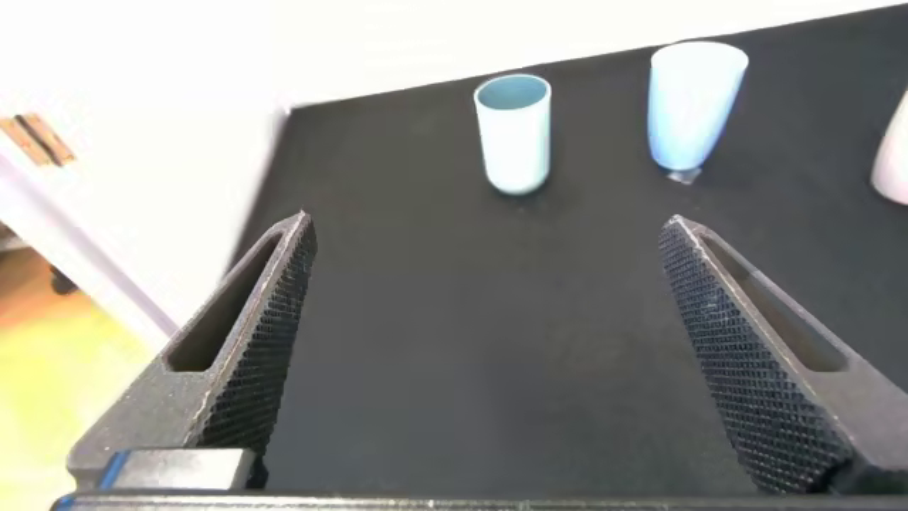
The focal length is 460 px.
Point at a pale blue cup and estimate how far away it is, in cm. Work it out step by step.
Position in the image: (698, 68)
Endpoints: (691, 169), (700, 42)
Apparent size = √((700 - 691)² + (169 - 42)²) = 127 px
True size ≈ 11.7 cm
Distance = focal length · true size / apparent size = 460 · 11.7 / 127 = 42.4 cm
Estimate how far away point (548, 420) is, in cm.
31.1
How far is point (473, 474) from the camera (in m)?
0.29
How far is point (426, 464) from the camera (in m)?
0.30
